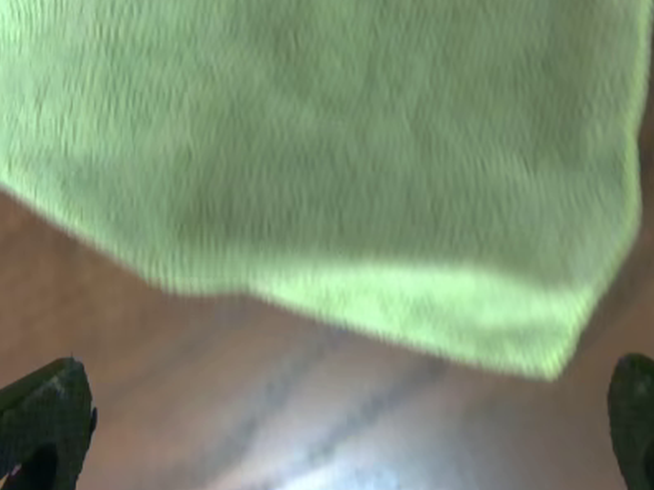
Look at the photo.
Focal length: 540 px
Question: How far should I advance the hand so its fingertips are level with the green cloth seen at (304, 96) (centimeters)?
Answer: 7.8

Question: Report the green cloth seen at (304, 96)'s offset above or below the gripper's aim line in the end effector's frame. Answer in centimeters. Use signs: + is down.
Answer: -3.5

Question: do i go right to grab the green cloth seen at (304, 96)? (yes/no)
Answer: No.

